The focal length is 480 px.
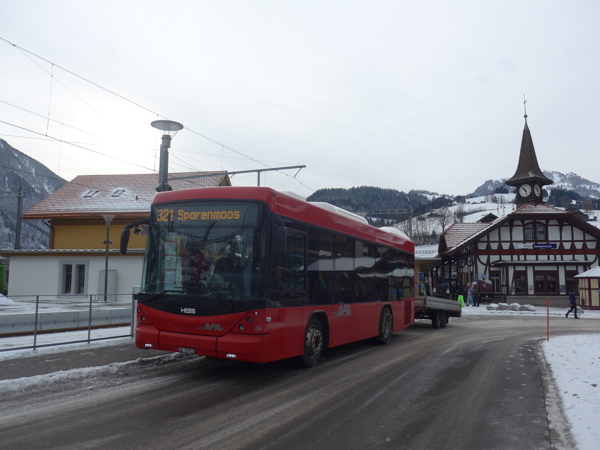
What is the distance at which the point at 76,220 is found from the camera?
98.2 feet

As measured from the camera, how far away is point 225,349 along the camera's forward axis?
6898mm

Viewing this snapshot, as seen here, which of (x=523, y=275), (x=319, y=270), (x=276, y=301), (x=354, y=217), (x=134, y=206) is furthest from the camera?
(x=523, y=275)

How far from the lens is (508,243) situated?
4062cm

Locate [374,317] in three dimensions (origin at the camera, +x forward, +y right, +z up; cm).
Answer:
(1147, 178, -221)

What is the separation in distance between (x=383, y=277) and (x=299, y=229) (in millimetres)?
4653

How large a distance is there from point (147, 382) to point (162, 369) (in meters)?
1.07

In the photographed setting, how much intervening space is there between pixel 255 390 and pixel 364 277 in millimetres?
4558

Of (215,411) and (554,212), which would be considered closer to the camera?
(215,411)

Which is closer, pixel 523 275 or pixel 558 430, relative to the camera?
pixel 558 430

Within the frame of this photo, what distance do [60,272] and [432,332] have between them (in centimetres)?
1910

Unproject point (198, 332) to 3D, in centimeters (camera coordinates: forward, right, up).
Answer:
(716, -151, -159)

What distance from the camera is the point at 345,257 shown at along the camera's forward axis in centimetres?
980

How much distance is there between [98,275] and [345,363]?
18.8 meters

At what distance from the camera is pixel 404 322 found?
14.0 meters

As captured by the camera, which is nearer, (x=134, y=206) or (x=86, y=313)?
(x=86, y=313)

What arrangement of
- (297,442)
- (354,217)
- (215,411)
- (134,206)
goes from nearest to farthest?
(297,442), (215,411), (354,217), (134,206)

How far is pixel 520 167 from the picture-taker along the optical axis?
48625 millimetres

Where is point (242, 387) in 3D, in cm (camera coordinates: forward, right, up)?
(705, -84, -238)

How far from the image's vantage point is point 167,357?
8.94m

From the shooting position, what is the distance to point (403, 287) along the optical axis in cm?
1395

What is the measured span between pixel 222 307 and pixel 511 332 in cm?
1330

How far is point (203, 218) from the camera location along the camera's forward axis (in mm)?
7441
